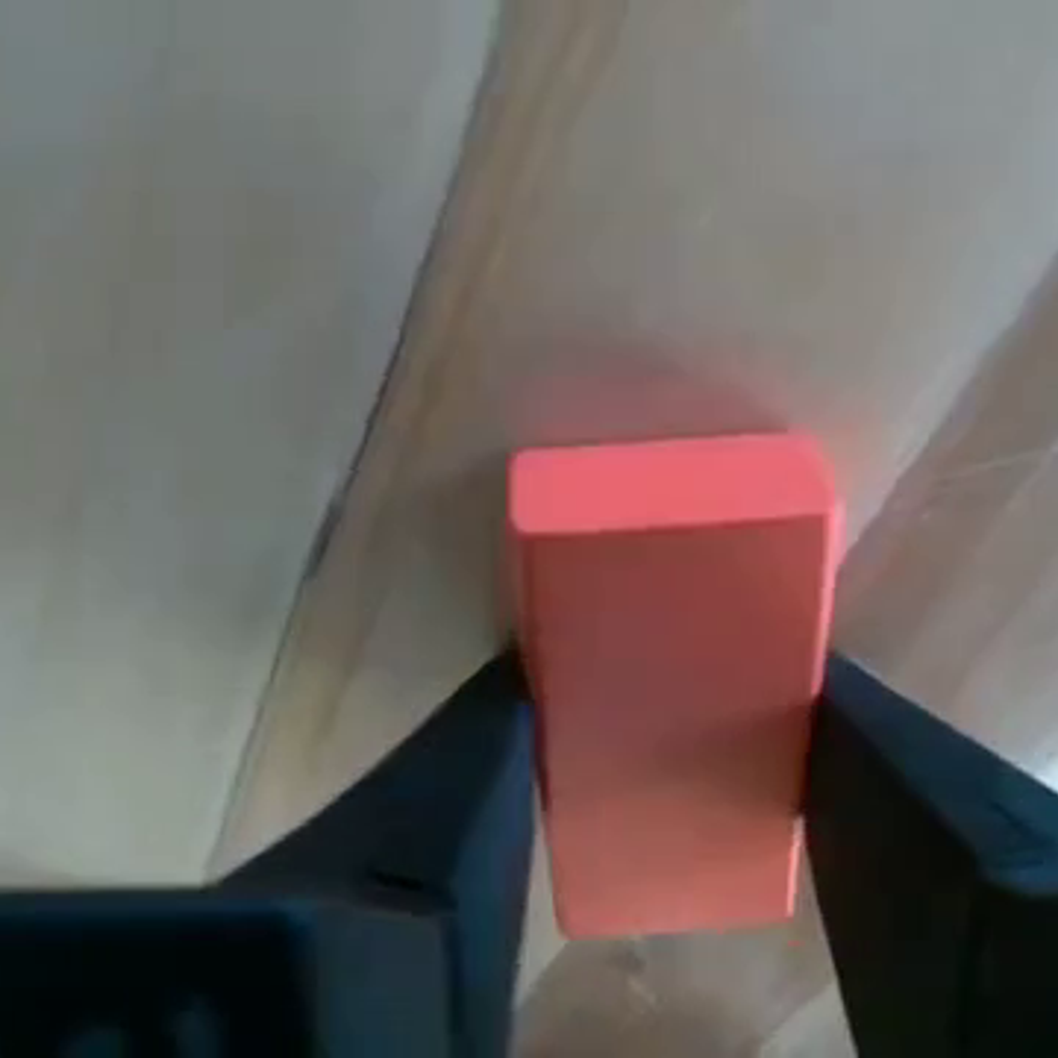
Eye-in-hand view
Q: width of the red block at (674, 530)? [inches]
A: approximately 1.1 inches
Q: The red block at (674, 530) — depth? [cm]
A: approximately 8.2 centimeters
